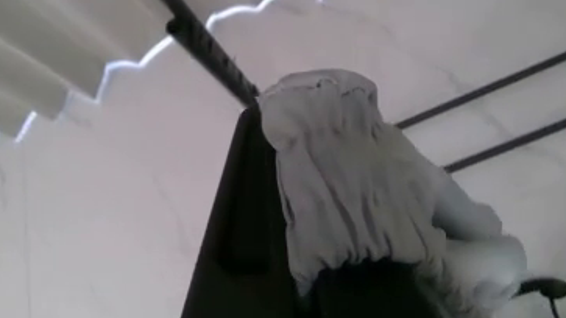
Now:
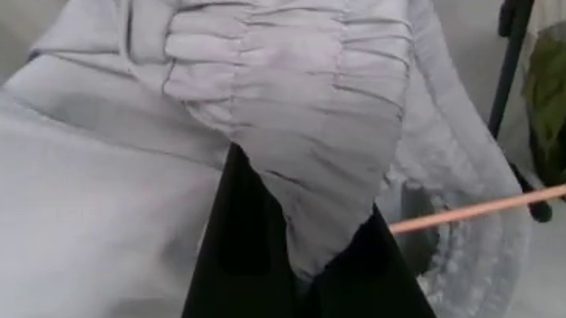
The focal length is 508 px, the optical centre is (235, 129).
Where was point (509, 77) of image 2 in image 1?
out of view
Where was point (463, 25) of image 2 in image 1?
out of view
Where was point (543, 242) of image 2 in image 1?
out of view
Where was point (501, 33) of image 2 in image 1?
out of view
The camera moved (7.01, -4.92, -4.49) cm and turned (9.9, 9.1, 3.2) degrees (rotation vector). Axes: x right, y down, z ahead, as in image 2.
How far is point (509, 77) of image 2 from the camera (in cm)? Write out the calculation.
Match in image 1: out of view, so can't triangulate
Depth by eye ≈ 96.5 cm
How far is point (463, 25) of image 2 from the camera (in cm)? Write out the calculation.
Match in image 1: out of view, so can't triangulate
Depth by eye ≈ 144.5 cm
